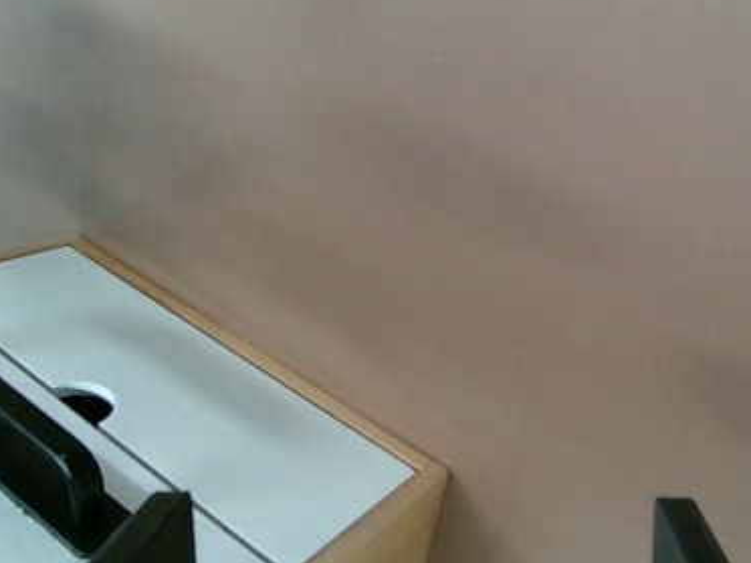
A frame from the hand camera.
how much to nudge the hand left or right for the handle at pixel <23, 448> Left: 197mm.
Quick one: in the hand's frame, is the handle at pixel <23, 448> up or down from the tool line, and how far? Down: 62mm.
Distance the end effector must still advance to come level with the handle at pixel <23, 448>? 185mm.
